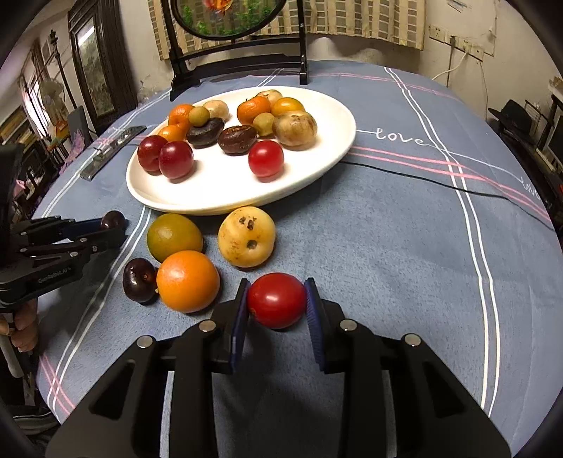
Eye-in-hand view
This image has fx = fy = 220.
Q: Always grabbing the rightmost remaining item in view, which of the red tomato at (276, 299) or the green-yellow fruit at (172, 233) gets picked second?
A: The green-yellow fruit.
Q: In a Ken Burns effect going from the red tomato at (276, 299) to the green-yellow fruit at (172, 233), does the view drift left or right?
A: Left.
